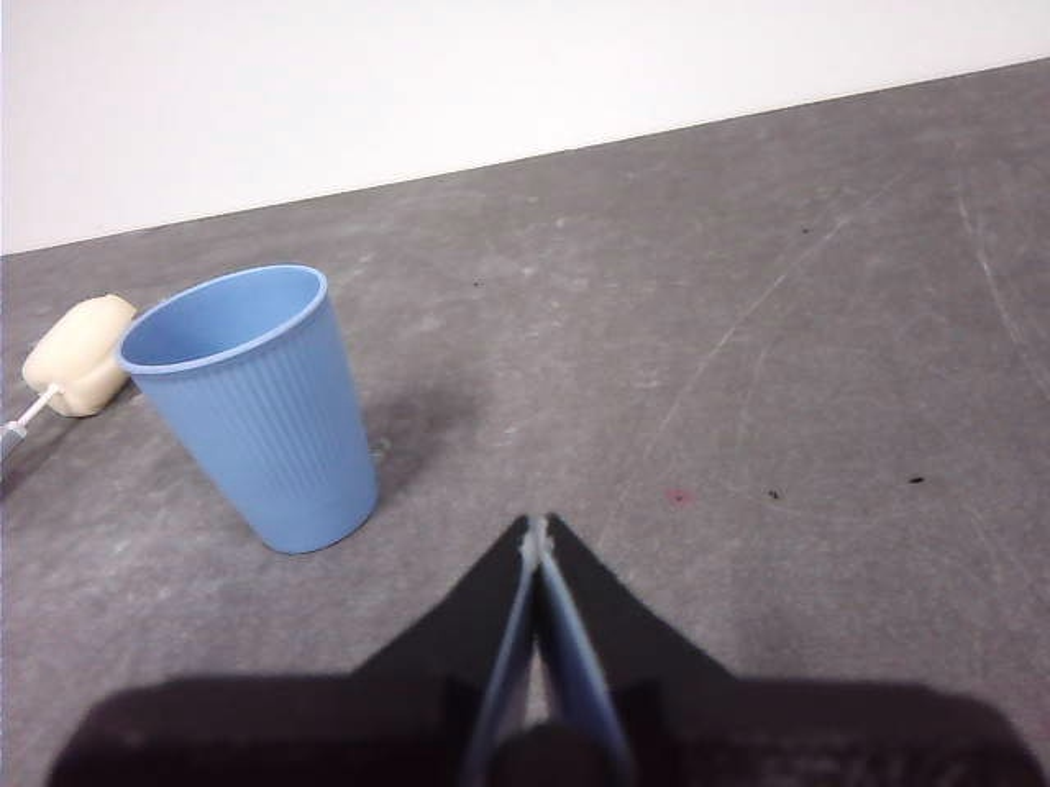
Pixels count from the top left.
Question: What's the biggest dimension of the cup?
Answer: 12.1 centimetres

